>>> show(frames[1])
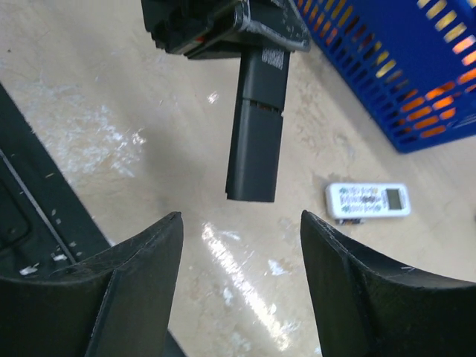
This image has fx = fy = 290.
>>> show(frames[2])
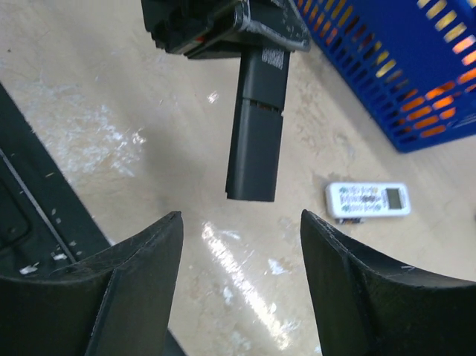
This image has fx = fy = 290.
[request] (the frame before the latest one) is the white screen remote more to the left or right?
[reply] right
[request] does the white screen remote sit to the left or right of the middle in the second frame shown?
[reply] right
